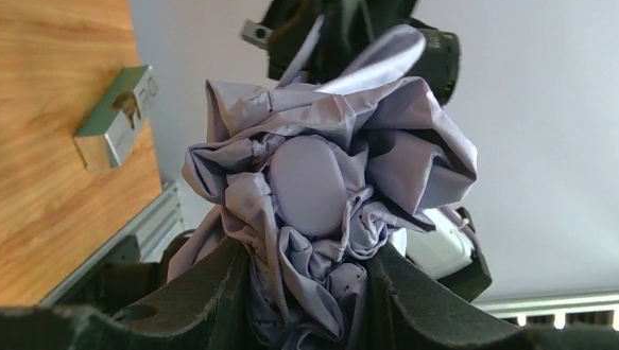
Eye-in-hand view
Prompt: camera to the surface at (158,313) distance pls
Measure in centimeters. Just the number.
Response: 7.2

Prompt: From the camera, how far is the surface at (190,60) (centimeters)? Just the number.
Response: 75.1

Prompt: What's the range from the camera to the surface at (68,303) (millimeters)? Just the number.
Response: 473

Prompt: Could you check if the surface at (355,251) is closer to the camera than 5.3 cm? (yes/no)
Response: no

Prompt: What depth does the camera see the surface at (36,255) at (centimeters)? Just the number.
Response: 43.7

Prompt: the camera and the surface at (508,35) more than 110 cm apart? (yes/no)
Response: no

